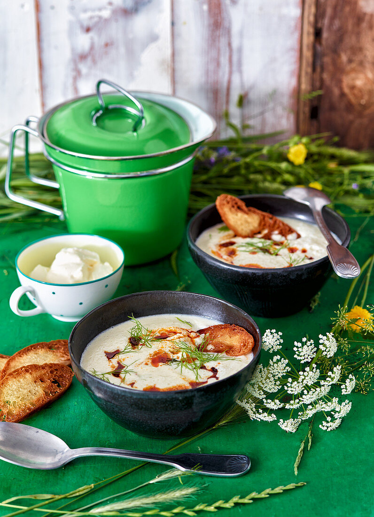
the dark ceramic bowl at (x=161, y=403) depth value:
51.3 centimetres
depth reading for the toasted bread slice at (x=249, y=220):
70.6 centimetres
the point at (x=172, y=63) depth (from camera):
91.9 centimetres
